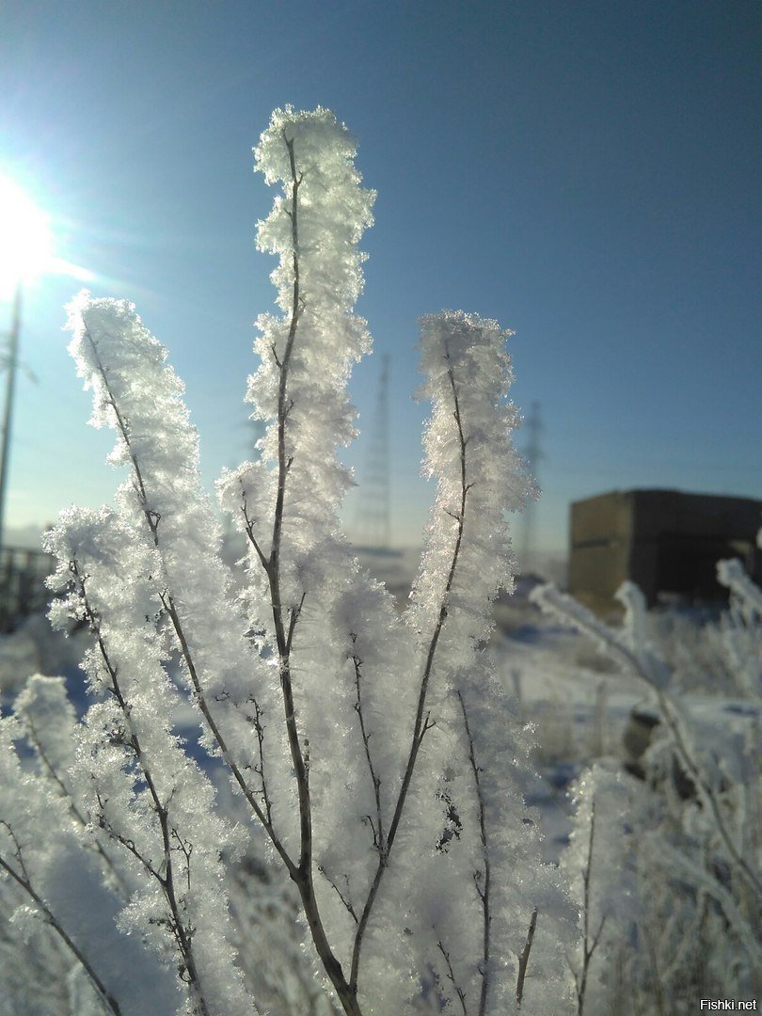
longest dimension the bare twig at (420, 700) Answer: At its longest, the bare twig at (420, 700) measures roughly 20.0 cm.
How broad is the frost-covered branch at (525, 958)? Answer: From the image, the width of the frost-covered branch at (525, 958) is estimated at 0.3 cm.
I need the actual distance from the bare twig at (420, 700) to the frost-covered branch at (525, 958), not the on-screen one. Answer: A string stretched from the bare twig at (420, 700) to the frost-covered branch at (525, 958) would measure 9.2 cm.
